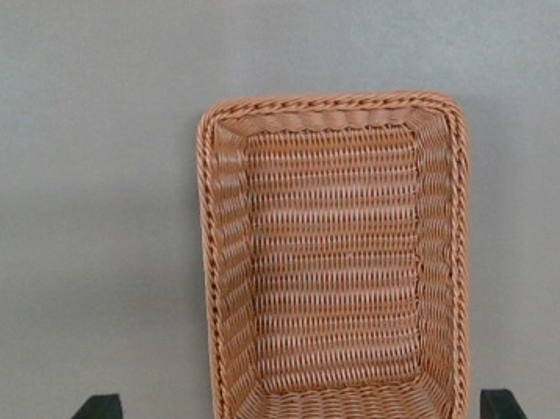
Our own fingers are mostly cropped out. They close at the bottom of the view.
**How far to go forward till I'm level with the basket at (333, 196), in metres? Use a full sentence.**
The approach-axis offset between the TCP and the basket at (333, 196) is 0.443 m.

